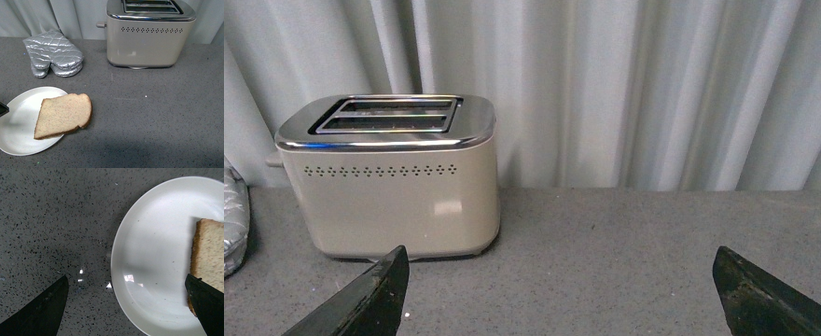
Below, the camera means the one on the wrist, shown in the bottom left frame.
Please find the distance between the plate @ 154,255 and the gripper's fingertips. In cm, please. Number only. 7.2
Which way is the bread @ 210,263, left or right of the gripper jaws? right
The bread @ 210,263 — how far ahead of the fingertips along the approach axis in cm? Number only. 5.0
